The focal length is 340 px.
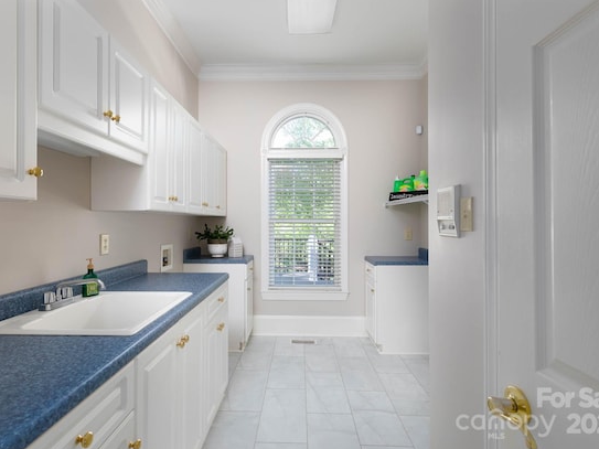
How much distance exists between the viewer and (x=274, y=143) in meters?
3.82

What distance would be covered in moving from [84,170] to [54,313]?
78 centimetres

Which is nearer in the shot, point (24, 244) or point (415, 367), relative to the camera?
point (24, 244)

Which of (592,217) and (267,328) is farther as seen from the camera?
(267,328)

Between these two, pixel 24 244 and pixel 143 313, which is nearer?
pixel 24 244

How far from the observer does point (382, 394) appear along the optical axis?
8.10ft

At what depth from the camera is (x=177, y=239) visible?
317cm

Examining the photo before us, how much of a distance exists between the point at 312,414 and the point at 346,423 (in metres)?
0.22

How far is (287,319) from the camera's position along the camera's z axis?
376 cm

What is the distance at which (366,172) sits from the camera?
376 cm

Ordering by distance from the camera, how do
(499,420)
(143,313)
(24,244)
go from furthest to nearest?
(143,313)
(24,244)
(499,420)

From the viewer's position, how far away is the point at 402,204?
3.67 m

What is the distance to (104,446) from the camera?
89 cm

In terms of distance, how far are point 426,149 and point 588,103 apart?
10.7 feet

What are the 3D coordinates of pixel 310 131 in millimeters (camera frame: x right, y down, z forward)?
(124, -1039, 3841)

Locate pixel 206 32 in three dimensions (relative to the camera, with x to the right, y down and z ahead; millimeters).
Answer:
(-833, -1727, 3073)

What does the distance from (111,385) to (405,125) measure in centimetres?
363

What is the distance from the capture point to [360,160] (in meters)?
3.76

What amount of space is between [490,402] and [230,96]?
3.70 metres

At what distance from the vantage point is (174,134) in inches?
88.8

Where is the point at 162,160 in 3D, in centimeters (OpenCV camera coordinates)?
(-82, -38, 204)

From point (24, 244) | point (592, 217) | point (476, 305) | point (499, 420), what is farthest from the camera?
point (24, 244)

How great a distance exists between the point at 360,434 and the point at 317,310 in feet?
5.87
